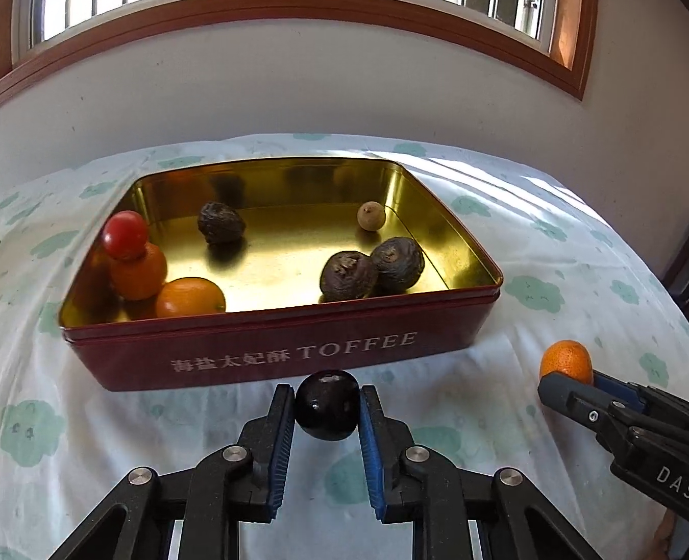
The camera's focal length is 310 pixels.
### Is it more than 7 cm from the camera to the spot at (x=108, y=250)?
Yep.

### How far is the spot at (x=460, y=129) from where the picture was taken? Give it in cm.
61 cm.

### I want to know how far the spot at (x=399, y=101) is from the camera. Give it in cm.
56 cm.

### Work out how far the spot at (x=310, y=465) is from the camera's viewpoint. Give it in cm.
12 cm.

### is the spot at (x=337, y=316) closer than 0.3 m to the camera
Yep.

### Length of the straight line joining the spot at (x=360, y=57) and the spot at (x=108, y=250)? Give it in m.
0.56 m.

